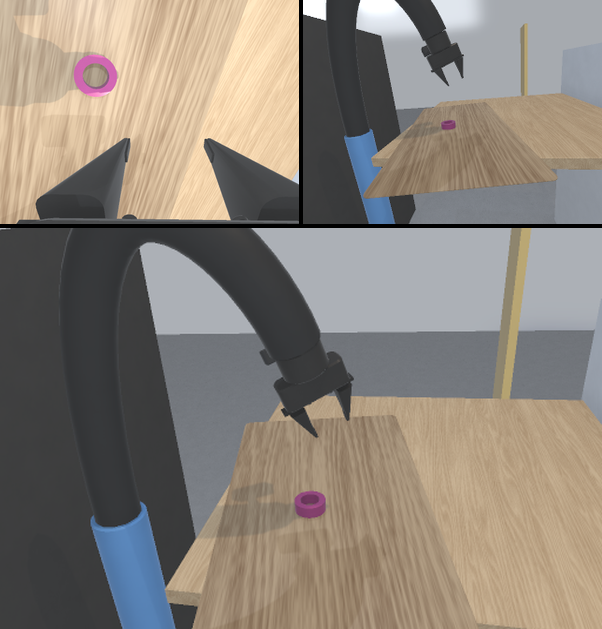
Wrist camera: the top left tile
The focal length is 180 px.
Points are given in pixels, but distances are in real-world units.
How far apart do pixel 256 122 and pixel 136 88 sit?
0.268 metres

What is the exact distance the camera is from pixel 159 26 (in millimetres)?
258

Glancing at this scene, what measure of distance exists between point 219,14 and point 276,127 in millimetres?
279

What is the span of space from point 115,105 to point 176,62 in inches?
4.45

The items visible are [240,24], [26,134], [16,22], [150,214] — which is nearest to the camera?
[16,22]

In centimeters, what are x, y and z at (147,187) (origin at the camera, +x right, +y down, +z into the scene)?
(-0.4, 13.6, 33.0)

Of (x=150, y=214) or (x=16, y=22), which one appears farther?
(x=150, y=214)

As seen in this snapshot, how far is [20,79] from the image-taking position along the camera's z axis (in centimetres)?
22.0

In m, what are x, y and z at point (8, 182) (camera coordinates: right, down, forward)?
(-0.191, 0.095, 0.249)

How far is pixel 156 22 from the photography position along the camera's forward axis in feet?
0.835

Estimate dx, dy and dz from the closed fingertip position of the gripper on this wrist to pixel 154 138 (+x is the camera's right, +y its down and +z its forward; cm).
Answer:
(-0.4, 2.5, 18.2)

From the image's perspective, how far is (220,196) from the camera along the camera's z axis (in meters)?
0.406

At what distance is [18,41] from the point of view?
0.209 metres

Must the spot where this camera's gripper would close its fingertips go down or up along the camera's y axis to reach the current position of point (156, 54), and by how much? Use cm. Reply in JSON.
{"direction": "up", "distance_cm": 10.4}

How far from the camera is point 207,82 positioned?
1.017 feet

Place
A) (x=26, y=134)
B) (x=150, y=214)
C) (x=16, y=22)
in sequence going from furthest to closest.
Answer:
1. (x=150, y=214)
2. (x=26, y=134)
3. (x=16, y=22)

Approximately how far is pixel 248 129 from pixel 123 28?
1.016 ft

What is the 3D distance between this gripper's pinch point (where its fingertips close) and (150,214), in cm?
28.8

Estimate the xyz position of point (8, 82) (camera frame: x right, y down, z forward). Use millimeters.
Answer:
(-167, -34, 217)

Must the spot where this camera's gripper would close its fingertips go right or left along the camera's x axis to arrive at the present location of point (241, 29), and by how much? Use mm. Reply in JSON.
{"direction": "right", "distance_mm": 140}

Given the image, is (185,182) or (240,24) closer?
(240,24)

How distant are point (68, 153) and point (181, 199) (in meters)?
0.238

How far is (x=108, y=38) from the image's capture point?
240mm

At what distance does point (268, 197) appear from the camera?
6.1 cm

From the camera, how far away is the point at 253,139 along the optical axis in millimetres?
391

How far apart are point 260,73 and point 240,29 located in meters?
0.097

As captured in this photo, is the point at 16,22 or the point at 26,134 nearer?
the point at 16,22
